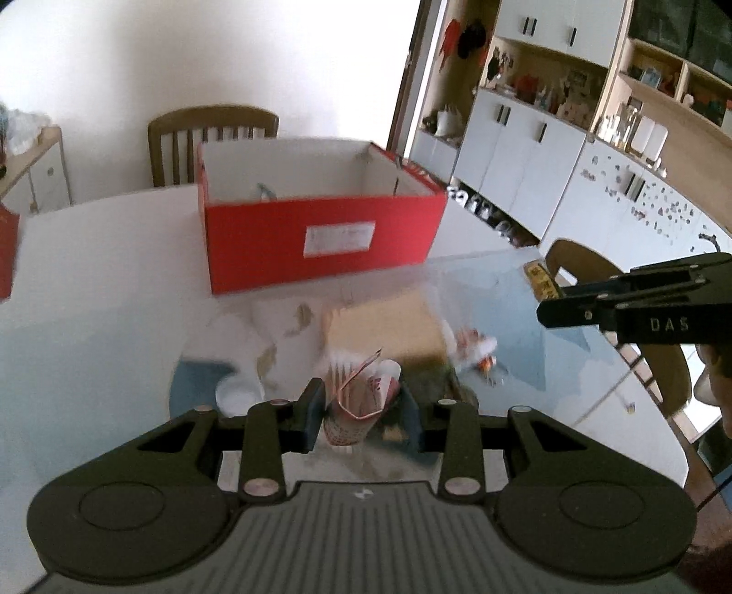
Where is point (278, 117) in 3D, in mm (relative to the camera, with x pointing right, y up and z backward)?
(-277, 619, -997)

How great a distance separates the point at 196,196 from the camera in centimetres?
50.1

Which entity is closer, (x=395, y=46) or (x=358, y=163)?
(x=358, y=163)

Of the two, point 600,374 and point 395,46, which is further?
point 395,46

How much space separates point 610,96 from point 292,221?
2.170m

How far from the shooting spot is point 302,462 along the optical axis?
23.5 centimetres

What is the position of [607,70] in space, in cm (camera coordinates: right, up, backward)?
(143.7, 136.9, -125.0)

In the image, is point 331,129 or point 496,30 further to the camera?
point 496,30

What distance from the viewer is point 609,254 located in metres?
1.586

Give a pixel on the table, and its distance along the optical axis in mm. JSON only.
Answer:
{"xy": [92, 320], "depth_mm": 281}

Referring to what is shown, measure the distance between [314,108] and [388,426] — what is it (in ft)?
3.930

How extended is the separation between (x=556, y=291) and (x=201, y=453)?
21.2cm

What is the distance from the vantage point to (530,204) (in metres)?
2.033

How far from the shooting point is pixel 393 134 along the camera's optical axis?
299.9cm

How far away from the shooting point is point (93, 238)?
375 millimetres

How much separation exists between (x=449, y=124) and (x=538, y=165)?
1.071 m

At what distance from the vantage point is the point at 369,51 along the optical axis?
40.26 inches

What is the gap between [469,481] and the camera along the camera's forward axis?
2.38 inches
